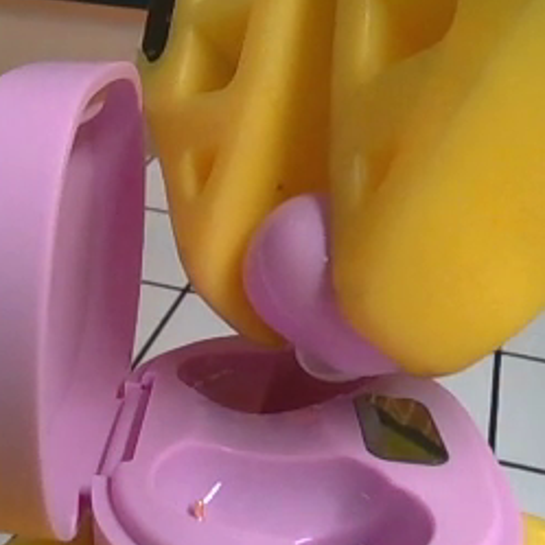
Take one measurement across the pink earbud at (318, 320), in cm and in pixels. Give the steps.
Real size ≈ 1.9 cm
Endpoints: (269, 214), (345, 379)
Size in the image = √((345 - 269)² + (379 - 214)²) = 182 px
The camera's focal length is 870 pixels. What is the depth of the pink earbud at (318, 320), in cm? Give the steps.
Depth = focal length × real size / size in the image = 870 × 1.9 / 182 = 9.1 cm
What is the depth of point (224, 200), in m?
0.089
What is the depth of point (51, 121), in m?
0.062
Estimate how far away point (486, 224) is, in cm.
7.9
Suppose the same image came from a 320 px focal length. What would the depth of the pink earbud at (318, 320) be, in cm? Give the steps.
Depth = focal length × real size / size in the image = 320 × 1.9 / 182 = 3.3 cm
